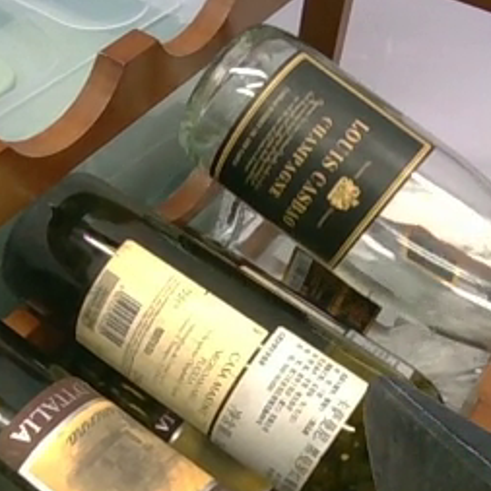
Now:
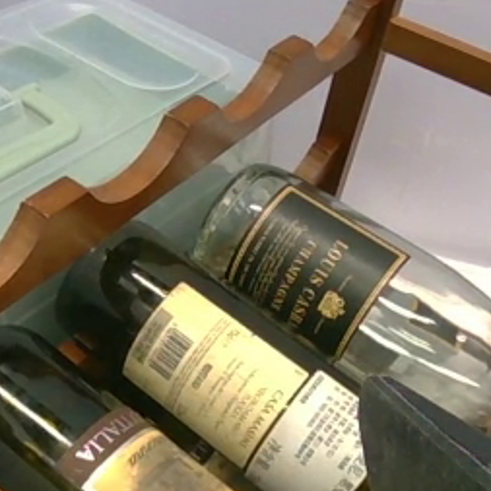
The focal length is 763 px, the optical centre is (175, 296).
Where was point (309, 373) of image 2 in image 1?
[269, 331]
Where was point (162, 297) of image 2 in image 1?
[109, 257]
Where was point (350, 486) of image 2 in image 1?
[316, 452]
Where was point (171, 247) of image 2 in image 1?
[126, 201]
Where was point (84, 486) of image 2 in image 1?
[21, 469]
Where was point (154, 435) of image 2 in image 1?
[99, 408]
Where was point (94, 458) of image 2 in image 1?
[30, 439]
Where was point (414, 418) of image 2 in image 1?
on the gripper
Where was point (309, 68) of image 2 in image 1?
out of view
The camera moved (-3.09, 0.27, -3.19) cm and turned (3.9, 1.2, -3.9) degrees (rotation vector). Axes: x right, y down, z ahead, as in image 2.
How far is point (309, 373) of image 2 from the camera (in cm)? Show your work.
Match in image 1: (269, 331)
Lens distortion: small
With the camera's turn undone = (269, 331) rotated by (-3.9, -1.2, 3.9) degrees = (249, 389)
Shift in x = 249 - 309 = -60 px
Pixels from centre = 249 - 175 = 74 px
Depth = (focal length * move right - pixels from centre * move ahead) / shift = (763 * (-3.09) - 74 * (-3.19)) / (-60) = (-2357.67 - (-236.06)) / (-60) = -2121.61 / (-60) = 35.4 cm
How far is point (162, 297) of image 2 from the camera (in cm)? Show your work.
Match in image 1: (109, 257)
Lens distortion: small
With the camera's turn undone = (109, 257) rotated by (-3.9, -1.2, 3.9) degrees = (94, 304)
Shift in x = 94 - 162 = -68 px
Pixels from centre = 94 - 175 = -81 px
Depth = (focal length * move right - pixels from centre * move ahead) / shift = (763 * (-3.09) - (-81) * (-3.19)) / (-68) = (-2357.67 - 258.39) / (-68) = -2616.06 / (-68) = 38.5 cm
